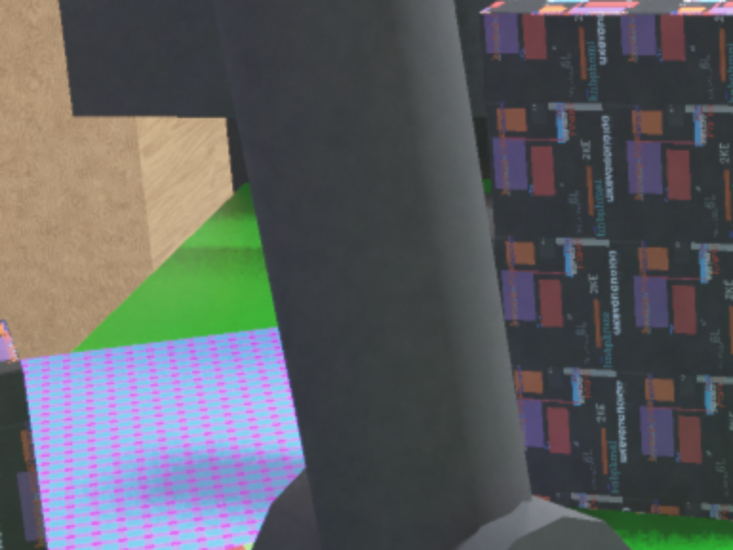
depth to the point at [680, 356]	44.6 in
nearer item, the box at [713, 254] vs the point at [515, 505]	the point at [515, 505]
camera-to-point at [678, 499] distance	45.6 in
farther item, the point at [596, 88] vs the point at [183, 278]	the point at [183, 278]
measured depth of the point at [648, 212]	43.8 in
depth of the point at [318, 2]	27.0 in
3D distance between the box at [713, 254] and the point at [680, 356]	2.4 in
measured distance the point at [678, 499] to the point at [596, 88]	9.0 in
